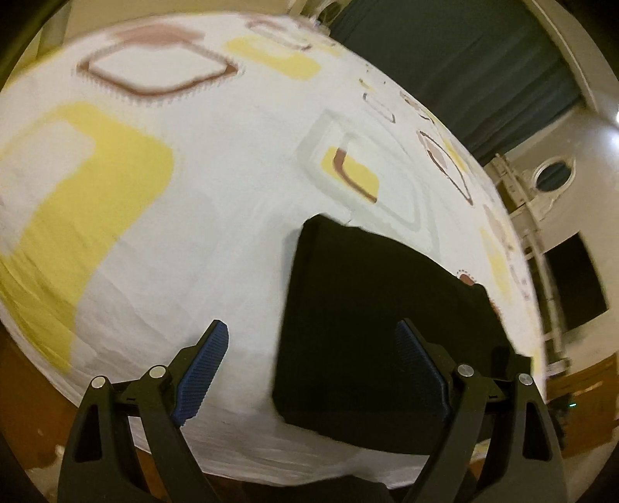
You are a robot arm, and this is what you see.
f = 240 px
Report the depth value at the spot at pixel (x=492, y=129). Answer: 80.9 inches
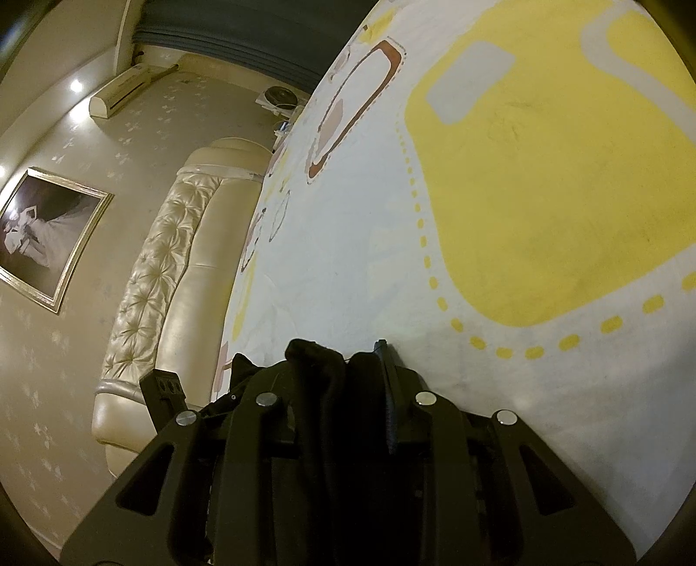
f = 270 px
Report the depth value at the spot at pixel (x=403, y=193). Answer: 5.9 inches
